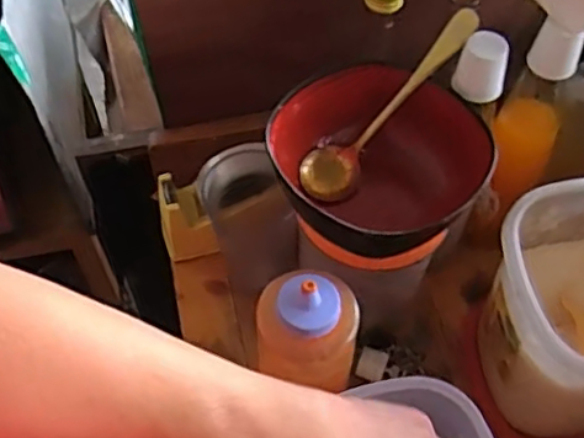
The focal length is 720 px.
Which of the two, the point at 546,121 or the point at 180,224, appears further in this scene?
the point at 180,224

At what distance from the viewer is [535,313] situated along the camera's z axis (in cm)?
50.8

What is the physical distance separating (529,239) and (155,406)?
0.377 meters

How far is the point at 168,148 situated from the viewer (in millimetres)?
704

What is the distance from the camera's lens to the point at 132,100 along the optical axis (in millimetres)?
1045

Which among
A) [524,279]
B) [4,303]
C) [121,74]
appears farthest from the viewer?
[121,74]

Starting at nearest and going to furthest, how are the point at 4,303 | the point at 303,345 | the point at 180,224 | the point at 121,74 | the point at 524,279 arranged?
1. the point at 4,303
2. the point at 303,345
3. the point at 524,279
4. the point at 180,224
5. the point at 121,74

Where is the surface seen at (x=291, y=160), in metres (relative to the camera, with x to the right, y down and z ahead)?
(0.000, -0.046, 0.567)

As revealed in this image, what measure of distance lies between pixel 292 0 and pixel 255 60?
73 millimetres

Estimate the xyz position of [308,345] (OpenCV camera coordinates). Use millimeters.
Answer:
(11, 82, 466)

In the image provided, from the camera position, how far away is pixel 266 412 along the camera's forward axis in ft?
1.268

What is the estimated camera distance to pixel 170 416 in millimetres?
374

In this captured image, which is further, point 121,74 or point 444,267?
point 121,74

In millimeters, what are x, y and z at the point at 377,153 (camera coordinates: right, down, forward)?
(68, -52, 573)

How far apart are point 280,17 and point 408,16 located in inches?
4.55

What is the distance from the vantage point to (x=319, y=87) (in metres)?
0.552

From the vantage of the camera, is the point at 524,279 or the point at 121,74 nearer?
the point at 524,279

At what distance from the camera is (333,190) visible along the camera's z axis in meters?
0.562

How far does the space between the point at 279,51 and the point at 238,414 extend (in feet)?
1.275

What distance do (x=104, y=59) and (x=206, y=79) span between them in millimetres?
540

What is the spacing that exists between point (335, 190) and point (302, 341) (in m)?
0.144

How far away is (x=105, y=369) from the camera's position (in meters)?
0.363

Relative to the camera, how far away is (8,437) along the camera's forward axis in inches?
14.74
